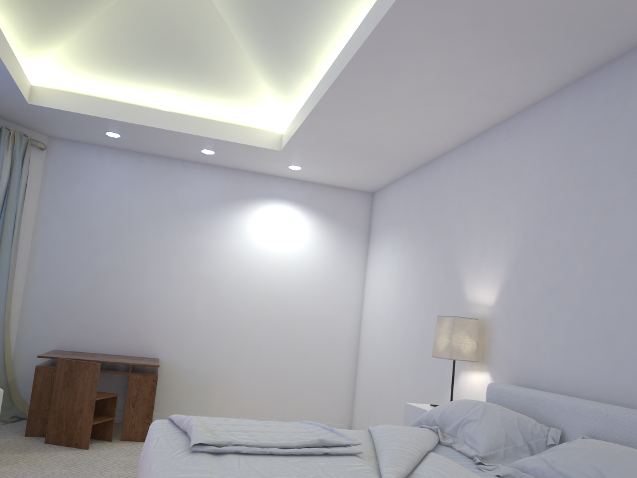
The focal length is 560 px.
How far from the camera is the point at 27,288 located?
495cm

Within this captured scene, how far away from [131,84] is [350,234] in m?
2.53

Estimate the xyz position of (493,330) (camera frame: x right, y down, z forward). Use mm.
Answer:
(1097, 572, 3503)

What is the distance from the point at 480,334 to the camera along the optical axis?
3.63 metres

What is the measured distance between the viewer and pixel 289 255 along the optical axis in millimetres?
5650

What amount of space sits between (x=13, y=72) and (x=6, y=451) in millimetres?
2553

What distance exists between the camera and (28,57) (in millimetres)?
4246

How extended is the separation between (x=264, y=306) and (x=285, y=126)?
1748 millimetres

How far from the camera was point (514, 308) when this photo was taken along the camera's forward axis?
10.9ft

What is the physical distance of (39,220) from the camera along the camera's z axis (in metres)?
5.05

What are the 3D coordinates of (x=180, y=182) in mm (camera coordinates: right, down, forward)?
(-1323, -545, 5444)

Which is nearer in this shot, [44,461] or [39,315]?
[44,461]

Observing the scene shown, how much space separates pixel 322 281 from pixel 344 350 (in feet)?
2.41

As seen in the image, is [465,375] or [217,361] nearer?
[465,375]

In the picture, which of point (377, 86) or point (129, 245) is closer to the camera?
point (377, 86)

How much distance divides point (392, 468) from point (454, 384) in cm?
204

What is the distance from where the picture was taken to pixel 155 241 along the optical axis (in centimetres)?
531

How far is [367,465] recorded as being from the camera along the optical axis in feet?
6.67

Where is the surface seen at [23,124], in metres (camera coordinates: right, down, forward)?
(-2.54, -0.98, 4.90)

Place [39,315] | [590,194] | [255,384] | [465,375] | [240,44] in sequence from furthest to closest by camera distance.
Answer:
[255,384] > [39,315] > [240,44] > [465,375] > [590,194]

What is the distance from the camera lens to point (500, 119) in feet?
12.3

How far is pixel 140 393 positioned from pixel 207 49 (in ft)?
8.92

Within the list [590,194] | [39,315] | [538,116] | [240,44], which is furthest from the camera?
[39,315]
